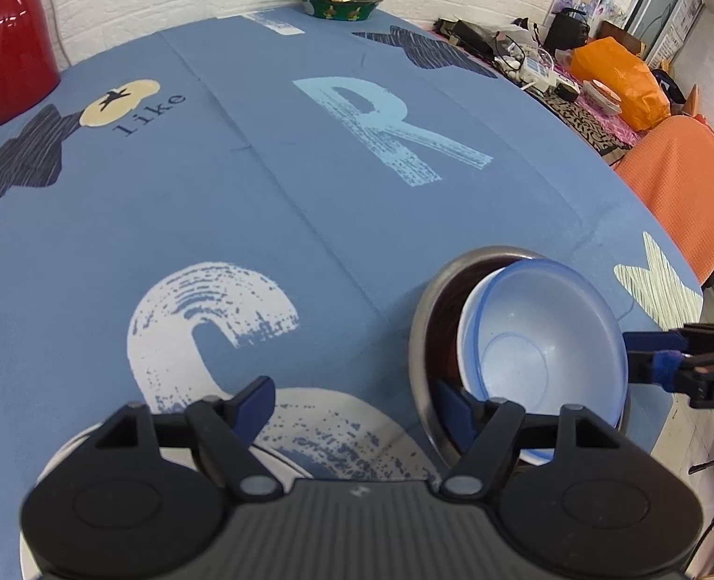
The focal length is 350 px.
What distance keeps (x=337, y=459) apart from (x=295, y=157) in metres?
0.224

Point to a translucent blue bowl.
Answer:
(553,315)

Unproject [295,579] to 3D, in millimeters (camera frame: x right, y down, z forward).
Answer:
(-9, 41, 36)

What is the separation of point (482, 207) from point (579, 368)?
0.540ft

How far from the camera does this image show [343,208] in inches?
9.71

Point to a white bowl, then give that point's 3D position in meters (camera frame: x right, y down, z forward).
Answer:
(463, 324), at (0.044, 0.014, 0.139)

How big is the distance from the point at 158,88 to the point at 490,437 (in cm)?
44.7

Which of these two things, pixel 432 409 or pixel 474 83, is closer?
pixel 432 409

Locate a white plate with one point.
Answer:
(26, 550)

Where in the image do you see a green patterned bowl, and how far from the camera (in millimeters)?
[340, 5], 468 millimeters

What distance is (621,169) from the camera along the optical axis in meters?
0.652

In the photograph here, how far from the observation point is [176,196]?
23.0 cm

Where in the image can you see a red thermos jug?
(14,52)

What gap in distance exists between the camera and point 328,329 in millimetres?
198

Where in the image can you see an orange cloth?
(670, 184)

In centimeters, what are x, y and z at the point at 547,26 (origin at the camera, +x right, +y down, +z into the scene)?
(75.9, -107.8, 95.0)

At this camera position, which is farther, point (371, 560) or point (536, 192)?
point (536, 192)

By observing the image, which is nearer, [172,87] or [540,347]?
[540,347]

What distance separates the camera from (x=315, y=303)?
205mm

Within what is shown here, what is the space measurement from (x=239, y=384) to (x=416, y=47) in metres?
0.560

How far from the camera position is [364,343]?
197mm

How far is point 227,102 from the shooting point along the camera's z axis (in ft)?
0.993

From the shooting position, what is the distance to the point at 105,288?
18.5cm
